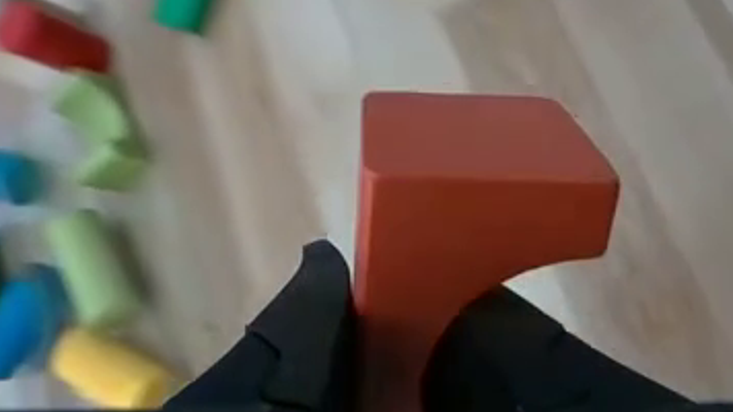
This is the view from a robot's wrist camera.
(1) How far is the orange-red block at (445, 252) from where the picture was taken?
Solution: 3.2 in
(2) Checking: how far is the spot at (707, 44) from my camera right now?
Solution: 10.2 in
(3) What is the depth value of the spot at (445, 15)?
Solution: 11.9 in
